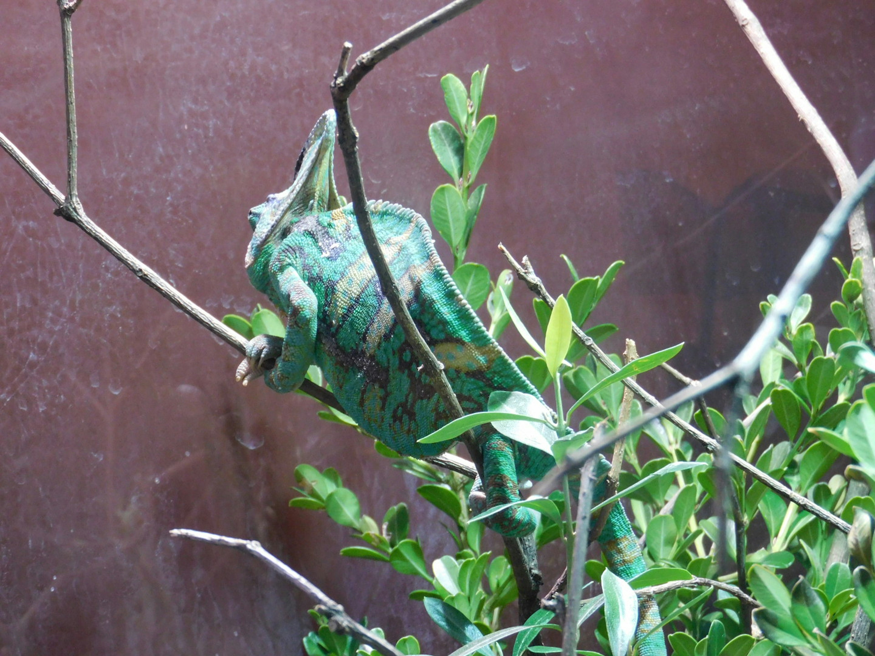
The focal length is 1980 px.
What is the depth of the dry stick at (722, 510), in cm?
89.3
